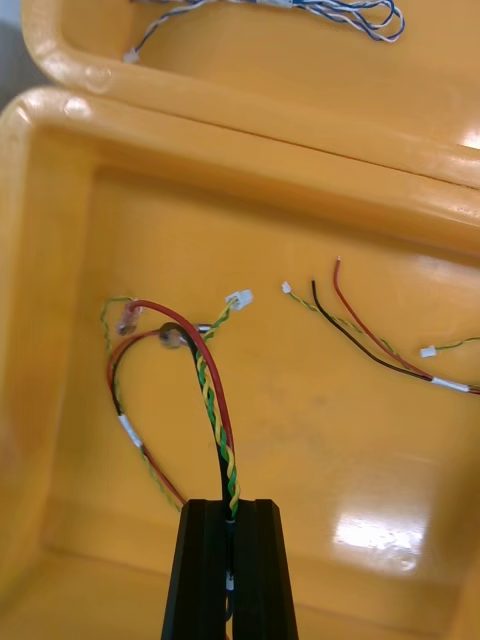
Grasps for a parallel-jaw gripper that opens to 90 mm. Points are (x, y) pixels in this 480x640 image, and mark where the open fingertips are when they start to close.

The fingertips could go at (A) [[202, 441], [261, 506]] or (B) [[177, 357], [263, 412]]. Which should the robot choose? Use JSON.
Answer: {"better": "B", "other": "misses"}

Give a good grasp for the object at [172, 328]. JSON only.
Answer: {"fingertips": [[177, 351], [260, 408]]}

